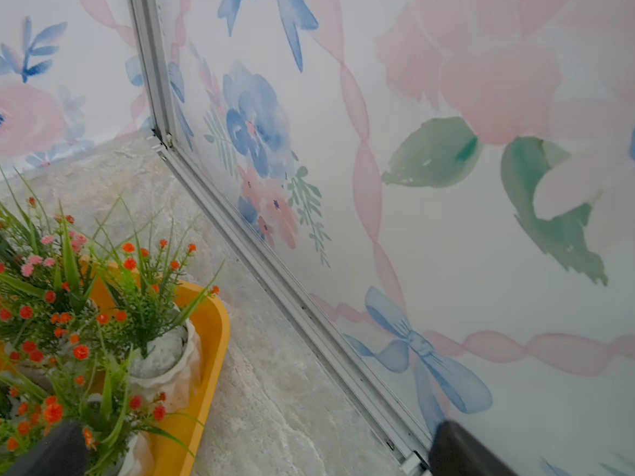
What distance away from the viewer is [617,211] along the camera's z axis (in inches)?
8.09

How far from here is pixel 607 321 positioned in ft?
0.771

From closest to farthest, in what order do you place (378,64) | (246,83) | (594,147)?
(594,147)
(378,64)
(246,83)

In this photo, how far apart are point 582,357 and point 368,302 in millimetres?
196

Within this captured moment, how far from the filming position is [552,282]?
24.9 centimetres

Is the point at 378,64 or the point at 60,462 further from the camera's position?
the point at 378,64

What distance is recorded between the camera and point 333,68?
0.309 meters

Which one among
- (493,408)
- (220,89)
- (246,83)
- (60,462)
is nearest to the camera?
(60,462)

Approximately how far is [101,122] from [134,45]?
13.4cm

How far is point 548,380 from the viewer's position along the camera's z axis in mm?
286

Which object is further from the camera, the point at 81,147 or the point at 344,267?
the point at 81,147

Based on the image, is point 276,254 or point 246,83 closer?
point 246,83

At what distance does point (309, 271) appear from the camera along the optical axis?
0.499m

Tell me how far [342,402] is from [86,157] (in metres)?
0.560

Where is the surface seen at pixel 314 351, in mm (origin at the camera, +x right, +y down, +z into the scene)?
(-8, 137, 479)

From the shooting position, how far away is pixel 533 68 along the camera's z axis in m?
0.202

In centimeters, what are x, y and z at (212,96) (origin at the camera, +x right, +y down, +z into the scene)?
(-15.3, -18.9, 50.5)

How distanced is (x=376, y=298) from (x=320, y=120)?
0.183 metres

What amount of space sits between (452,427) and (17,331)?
1.206 feet

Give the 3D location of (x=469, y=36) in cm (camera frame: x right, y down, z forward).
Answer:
(8.3, -10.6, 21.8)

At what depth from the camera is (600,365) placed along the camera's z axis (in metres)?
0.250

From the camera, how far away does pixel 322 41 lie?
306mm

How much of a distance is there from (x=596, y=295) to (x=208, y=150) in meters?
0.530
